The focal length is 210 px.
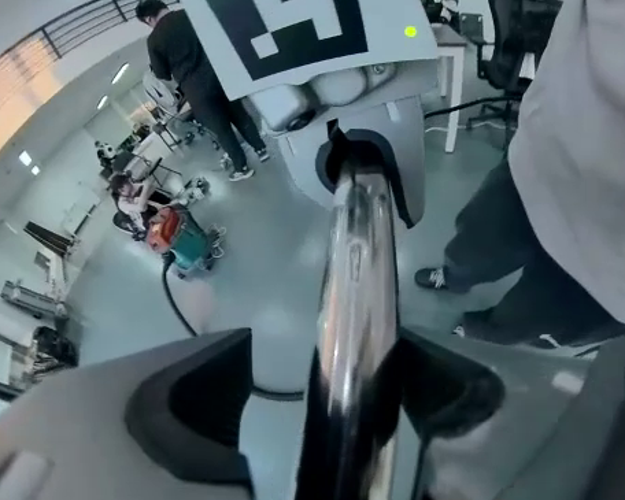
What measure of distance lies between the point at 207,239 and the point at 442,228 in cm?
151.4

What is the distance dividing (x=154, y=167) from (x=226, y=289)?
2045mm

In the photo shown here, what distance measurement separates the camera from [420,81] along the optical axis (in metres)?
0.10

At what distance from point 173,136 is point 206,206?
3374 mm

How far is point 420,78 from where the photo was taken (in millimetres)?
96

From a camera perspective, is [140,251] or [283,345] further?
[140,251]

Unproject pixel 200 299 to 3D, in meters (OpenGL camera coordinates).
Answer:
(-0.740, -0.339, -1.301)

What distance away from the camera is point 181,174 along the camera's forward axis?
8.416ft

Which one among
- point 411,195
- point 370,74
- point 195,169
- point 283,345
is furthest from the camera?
point 195,169

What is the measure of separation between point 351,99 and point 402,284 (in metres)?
0.99

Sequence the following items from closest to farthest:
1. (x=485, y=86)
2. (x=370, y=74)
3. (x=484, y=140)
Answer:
1. (x=370, y=74)
2. (x=484, y=140)
3. (x=485, y=86)

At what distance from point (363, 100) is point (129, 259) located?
2.80 metres

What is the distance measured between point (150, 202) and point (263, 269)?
1524mm

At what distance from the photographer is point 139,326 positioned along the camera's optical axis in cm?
138.3

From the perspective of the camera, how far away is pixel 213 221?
1.69 meters

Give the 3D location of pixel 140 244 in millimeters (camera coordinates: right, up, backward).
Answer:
(-1965, 18, -2021)

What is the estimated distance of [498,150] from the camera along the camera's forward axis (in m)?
1.09

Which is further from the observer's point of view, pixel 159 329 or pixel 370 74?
pixel 159 329

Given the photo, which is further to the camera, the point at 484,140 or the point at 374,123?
the point at 484,140

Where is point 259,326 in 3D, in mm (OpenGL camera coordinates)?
(-282, -414, -1086)

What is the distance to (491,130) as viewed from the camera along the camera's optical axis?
3.898ft

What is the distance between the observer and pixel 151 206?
1.78 metres

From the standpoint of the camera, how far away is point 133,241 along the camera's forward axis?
212.8 centimetres
